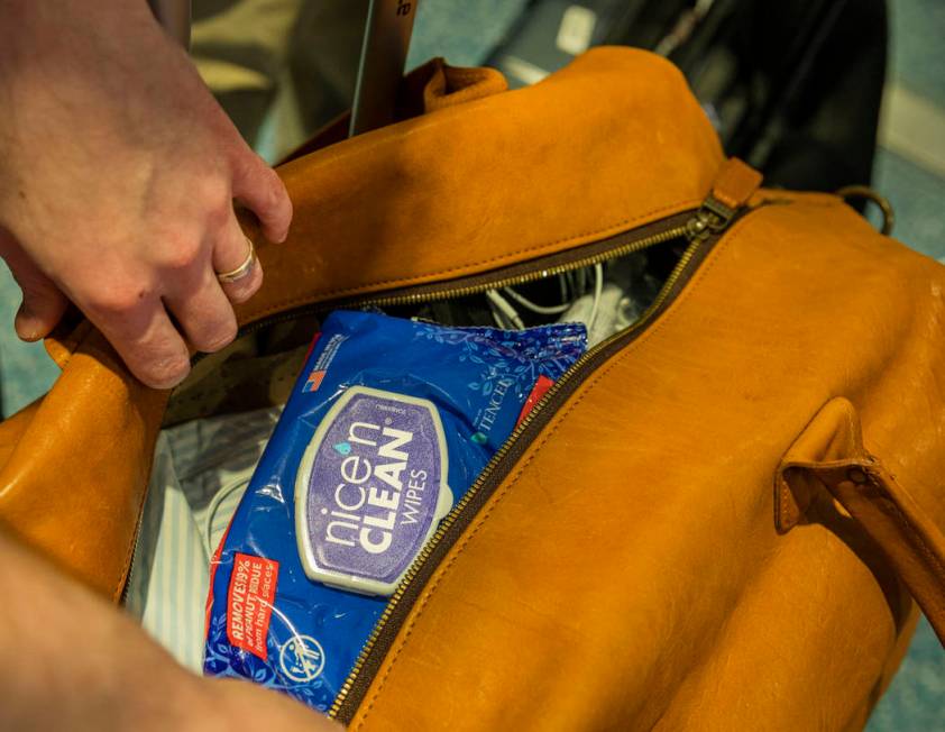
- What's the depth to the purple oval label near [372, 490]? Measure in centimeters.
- About 55.7 cm
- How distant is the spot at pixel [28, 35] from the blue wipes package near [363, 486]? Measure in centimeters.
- About 22.5 cm
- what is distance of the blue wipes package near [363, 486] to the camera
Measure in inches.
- About 22.0 in
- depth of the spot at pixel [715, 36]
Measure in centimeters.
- About 79.8 cm
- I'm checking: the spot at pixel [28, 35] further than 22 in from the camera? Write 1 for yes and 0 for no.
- 0
